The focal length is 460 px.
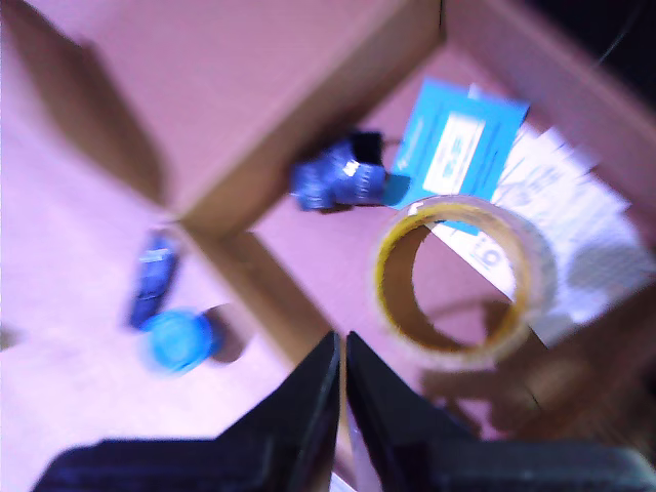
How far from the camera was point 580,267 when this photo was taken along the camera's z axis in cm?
27.1

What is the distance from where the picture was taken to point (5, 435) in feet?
1.05

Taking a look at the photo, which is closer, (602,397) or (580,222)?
(602,397)

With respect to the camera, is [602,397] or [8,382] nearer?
[602,397]

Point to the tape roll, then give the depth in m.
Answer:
(467, 282), 0.281 m

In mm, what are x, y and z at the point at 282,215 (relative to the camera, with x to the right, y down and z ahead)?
(-34, -20, 307)

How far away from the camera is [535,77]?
259mm

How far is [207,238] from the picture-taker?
280mm

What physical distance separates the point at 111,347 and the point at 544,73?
0.32m

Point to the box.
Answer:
[262, 297]

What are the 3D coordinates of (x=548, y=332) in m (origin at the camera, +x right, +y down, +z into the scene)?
(0.123, 0.050, 0.269)

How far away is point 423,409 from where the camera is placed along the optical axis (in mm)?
88

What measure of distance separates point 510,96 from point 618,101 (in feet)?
0.27

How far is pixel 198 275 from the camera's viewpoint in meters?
0.31

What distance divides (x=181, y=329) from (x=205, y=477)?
0.23 m

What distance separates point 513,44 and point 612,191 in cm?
10.3

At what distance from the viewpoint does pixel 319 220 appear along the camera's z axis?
303 mm

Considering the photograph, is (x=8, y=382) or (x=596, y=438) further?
(x=8, y=382)

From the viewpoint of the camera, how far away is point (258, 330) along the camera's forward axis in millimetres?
232
